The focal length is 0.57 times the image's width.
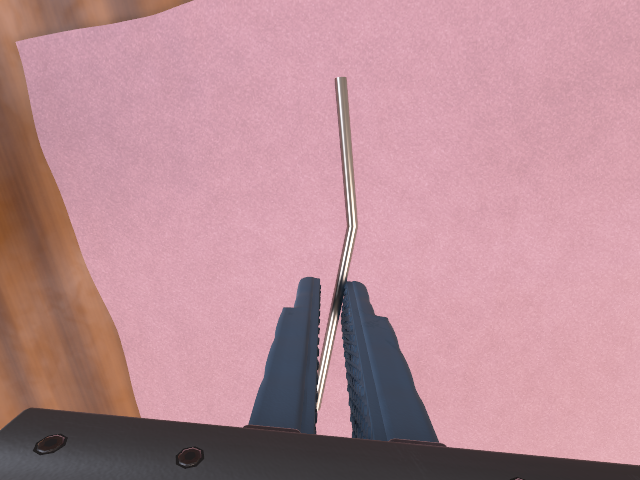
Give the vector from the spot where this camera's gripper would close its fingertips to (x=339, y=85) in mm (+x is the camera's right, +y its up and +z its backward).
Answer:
(3, 107, 28)

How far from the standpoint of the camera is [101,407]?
1.393ft

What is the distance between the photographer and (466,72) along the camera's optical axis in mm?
340

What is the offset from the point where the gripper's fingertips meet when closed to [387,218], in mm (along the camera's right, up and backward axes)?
(62, 55, -165)

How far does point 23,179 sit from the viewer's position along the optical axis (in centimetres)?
37.1

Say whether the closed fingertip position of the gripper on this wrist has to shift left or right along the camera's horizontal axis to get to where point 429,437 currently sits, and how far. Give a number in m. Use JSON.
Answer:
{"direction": "right", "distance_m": 0.021}

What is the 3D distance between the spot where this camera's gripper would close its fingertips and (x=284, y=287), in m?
0.188

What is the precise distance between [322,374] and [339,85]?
154 millimetres

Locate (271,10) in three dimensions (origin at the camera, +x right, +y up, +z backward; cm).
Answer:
(-4.3, 20.6, -33.2)

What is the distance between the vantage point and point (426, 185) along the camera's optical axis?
36.3 centimetres

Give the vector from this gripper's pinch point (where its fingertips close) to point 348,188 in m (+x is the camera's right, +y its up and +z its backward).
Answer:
(0.008, 0.059, 0.018)

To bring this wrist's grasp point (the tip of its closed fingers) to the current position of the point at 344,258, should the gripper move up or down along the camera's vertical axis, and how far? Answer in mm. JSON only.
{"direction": "up", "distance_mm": 23}

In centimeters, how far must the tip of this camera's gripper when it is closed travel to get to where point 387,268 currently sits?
18.7

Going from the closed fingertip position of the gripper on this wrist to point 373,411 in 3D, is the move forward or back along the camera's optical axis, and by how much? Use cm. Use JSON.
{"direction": "back", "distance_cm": 10.8}

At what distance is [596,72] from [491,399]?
344 millimetres

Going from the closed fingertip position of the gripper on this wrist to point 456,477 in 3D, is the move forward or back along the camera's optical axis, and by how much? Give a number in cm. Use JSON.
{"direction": "back", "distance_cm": 14.0}

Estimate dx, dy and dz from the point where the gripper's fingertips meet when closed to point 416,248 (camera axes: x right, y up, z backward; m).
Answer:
(0.092, 0.024, -0.170)

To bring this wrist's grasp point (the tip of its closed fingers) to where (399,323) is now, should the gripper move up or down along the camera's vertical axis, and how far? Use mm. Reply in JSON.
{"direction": "down", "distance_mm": 56}

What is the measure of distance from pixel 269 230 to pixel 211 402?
21.1 cm

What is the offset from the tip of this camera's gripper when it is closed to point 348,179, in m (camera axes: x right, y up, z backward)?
(0.008, 0.064, 0.019)
